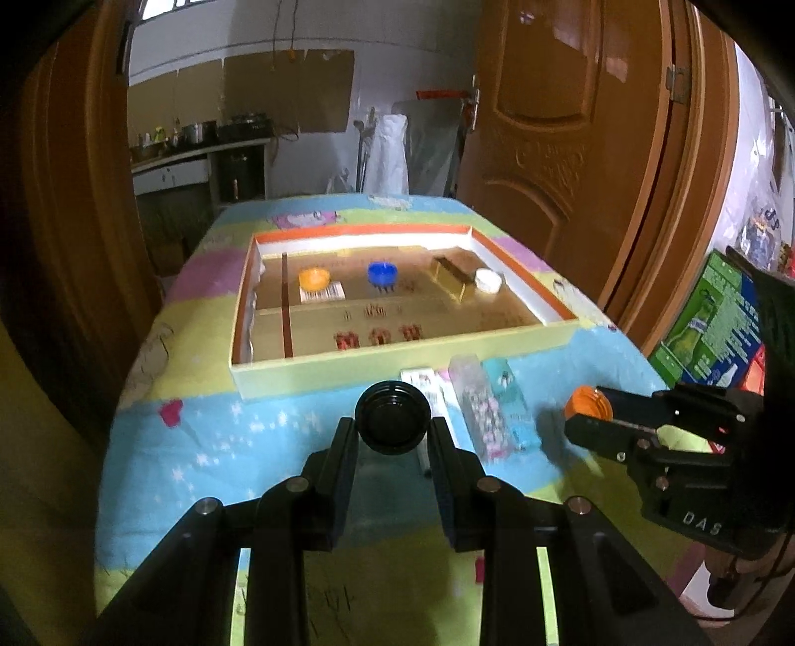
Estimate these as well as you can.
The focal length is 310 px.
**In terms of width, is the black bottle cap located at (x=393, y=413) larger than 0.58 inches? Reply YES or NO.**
YES

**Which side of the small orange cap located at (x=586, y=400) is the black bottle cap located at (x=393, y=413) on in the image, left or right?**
left

